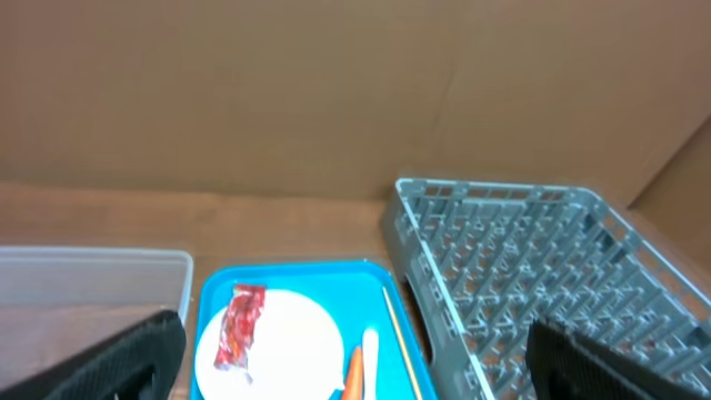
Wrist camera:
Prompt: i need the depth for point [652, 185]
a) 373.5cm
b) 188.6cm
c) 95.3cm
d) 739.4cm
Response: c) 95.3cm

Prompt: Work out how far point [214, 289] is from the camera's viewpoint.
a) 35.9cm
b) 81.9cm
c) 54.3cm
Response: c) 54.3cm

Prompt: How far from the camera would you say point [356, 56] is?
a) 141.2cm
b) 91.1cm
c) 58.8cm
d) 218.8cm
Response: c) 58.8cm

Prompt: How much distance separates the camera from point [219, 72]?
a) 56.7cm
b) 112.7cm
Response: a) 56.7cm

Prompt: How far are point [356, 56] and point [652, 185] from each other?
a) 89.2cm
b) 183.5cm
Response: a) 89.2cm

